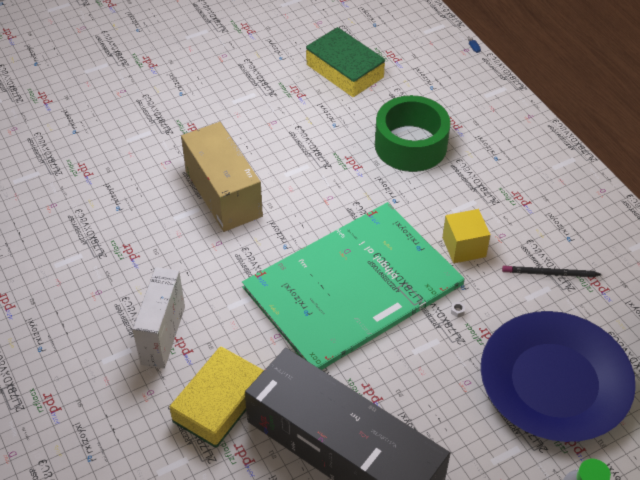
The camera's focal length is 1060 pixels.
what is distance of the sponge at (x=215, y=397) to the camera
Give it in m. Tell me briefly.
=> Roughly 1.17 metres from the viewpoint.
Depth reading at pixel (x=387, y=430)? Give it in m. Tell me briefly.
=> 1.11 metres from the camera.
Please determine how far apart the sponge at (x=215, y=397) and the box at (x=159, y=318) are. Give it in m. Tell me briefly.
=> Roughly 0.11 metres.
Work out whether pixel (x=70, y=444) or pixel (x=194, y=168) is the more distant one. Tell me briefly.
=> The more distant is pixel (x=194, y=168).
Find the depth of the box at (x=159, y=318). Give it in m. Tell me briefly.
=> It's 1.19 metres away.
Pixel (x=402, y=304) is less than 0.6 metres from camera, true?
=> Nope.
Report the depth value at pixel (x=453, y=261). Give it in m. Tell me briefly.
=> Its depth is about 1.34 metres.
